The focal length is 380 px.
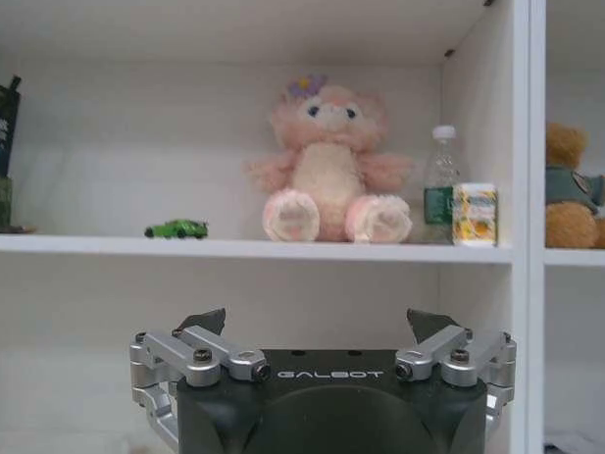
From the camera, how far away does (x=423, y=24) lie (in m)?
0.560

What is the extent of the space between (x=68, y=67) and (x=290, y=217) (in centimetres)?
54.7

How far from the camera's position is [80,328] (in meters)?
0.671

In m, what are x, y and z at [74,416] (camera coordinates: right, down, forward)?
(-0.405, 0.336, 0.666)

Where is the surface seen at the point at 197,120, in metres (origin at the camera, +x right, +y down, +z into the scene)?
(-0.188, -0.192, 0.685)

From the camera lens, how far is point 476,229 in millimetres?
477

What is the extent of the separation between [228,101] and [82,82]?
10.57 inches

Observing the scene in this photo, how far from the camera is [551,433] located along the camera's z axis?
0.668 m

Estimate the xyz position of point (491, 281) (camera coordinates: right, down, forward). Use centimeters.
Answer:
(24.5, 7.1, 49.4)

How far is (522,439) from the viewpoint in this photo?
0.437 m

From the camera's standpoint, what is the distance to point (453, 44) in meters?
0.617

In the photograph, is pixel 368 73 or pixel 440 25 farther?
pixel 368 73

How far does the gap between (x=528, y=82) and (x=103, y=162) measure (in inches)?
26.34

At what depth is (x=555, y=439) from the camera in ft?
2.125

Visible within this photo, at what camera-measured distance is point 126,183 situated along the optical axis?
68.1 cm

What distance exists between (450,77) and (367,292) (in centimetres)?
39.6

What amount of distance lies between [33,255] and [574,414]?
100.6cm

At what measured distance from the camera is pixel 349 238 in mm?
518

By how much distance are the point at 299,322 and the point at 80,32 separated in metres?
0.594

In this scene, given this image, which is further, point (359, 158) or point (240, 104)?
point (240, 104)
